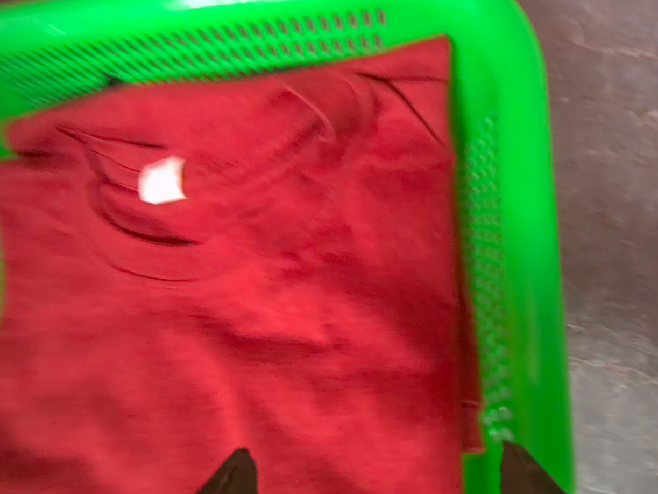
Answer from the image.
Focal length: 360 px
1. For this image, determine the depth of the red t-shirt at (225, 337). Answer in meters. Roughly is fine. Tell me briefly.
Maybe 0.20 metres.
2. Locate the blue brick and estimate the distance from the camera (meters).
I can't tell, because I don't see any blue brick.
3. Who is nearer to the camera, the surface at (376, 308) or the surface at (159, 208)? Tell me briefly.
That would be the surface at (376, 308).
